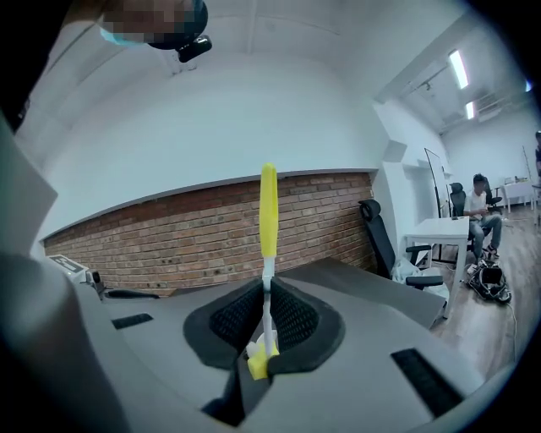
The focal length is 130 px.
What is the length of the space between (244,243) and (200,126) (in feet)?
2.87

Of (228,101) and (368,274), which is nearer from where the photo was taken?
(368,274)

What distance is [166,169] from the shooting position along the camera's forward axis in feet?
2.18

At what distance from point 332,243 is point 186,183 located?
1134 millimetres

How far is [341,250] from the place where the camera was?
3.153 ft

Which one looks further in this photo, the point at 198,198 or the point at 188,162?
the point at 198,198

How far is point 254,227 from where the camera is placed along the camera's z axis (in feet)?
2.84

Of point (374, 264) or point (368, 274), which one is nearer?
point (368, 274)

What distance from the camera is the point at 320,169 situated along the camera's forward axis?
2.748 ft

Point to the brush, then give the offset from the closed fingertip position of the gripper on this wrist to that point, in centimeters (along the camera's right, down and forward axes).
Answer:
(268, 212), offset (0.5, -5.5, 0.4)

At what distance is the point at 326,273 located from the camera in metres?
0.69

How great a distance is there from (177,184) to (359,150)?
56.66 inches

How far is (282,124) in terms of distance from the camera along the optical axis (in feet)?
2.67

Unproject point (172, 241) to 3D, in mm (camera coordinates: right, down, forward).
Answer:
(-688, 191, 765)

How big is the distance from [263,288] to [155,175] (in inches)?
38.61

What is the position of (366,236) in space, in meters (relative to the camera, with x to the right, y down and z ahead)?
(0.901, 0.205, 1.019)

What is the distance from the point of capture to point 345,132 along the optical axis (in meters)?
0.91

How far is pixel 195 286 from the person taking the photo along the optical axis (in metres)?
0.76
